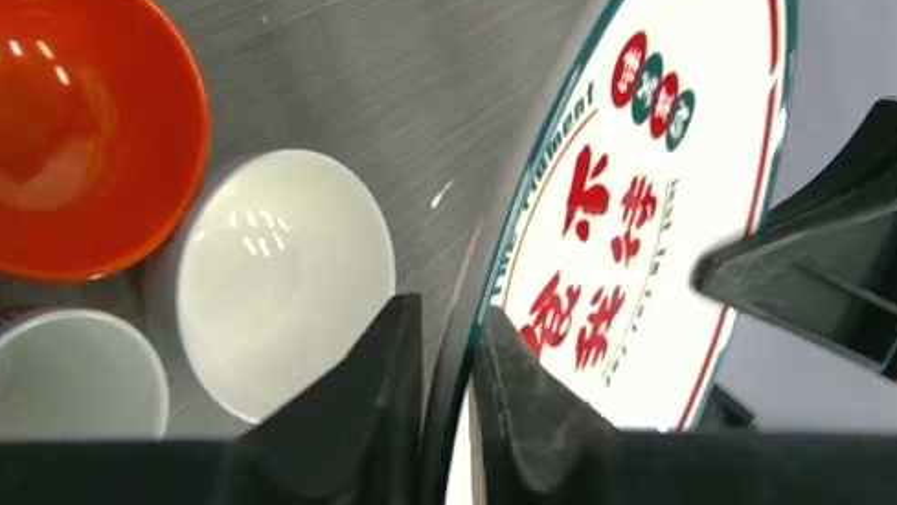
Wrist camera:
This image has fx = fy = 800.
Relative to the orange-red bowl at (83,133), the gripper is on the right.
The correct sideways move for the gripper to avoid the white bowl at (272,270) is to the right.
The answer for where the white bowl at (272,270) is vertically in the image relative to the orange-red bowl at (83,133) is down.
